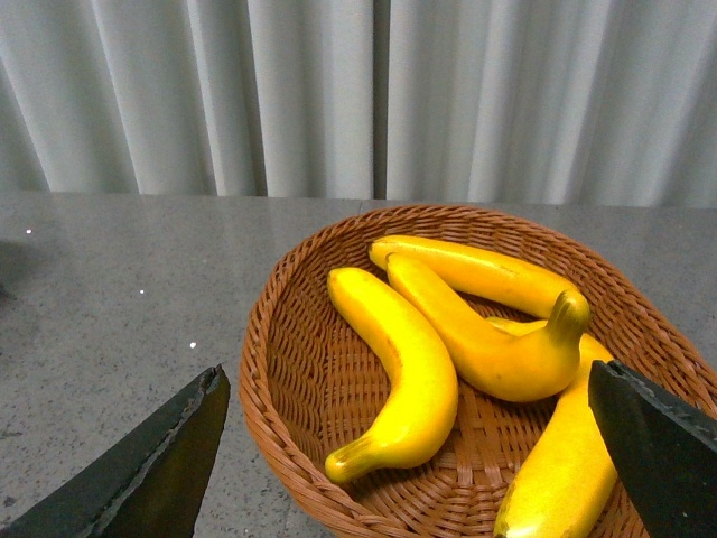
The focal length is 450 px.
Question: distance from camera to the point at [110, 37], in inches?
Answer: around 21.9 inches

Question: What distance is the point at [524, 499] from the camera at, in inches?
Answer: around 7.7 inches

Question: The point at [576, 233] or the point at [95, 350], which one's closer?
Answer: the point at [95, 350]

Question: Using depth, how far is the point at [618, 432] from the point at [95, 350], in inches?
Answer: around 14.7 inches

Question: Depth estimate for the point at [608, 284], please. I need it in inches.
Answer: around 12.8 inches

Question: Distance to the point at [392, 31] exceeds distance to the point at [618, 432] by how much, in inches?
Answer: around 17.8 inches

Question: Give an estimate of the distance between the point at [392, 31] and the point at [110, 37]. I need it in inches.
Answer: around 13.9 inches

